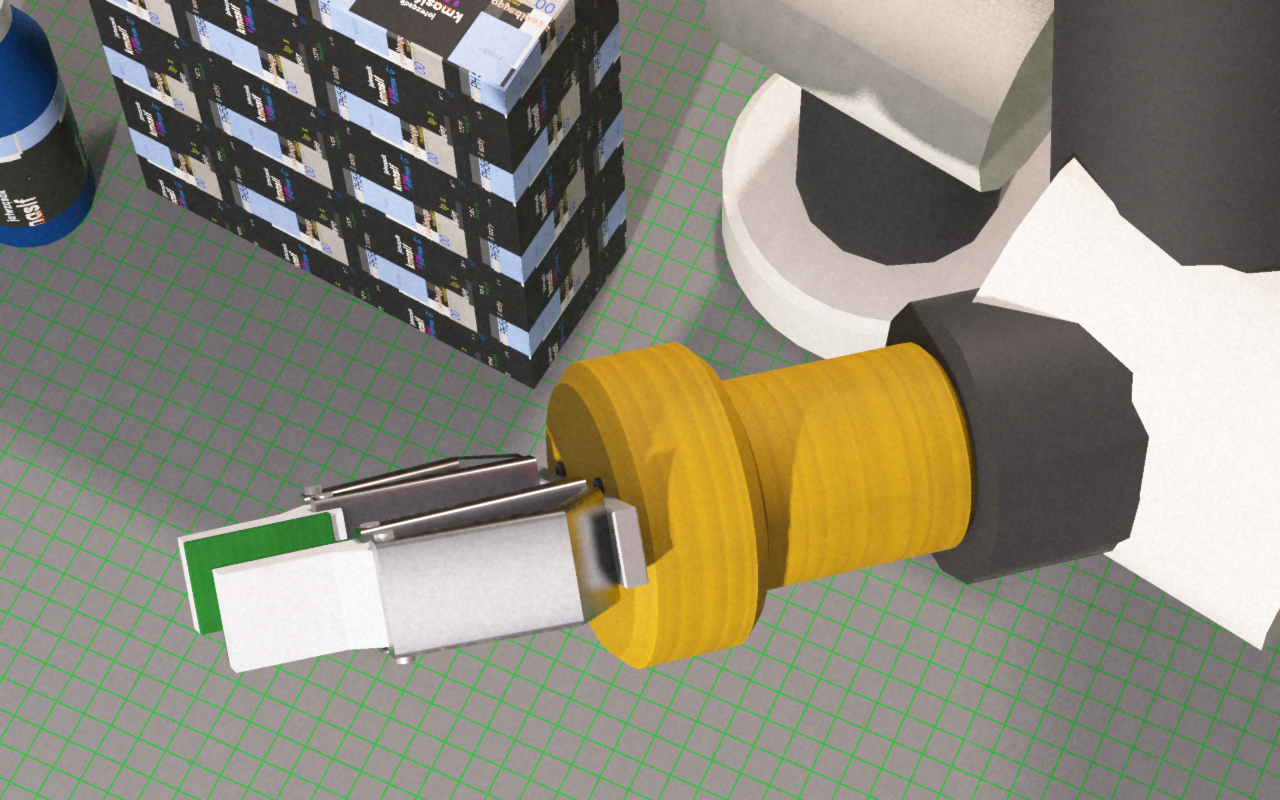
Distance of the surface at [1158, 407] from the lens? In m, please.
0.759 metres
Depth of the surface at [57, 481] from the viewer? In m, please.
1.081 metres
How far into the scene is the surface at [871, 453], counting from the camera? In m, please.
0.752 metres
Report the depth value at the surface at [793, 321]. In m, please.
1.083 metres
What is the depth value of the surface at [518, 250]? In m, please.
1.003 metres
